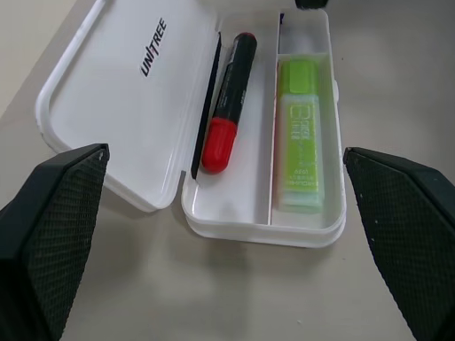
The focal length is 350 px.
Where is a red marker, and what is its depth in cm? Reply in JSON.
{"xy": [227, 109], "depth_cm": 22.6}
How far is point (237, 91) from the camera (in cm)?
23.7
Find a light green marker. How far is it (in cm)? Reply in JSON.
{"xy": [300, 133], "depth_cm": 21.5}
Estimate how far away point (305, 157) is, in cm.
20.6
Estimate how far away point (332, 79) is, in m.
0.23
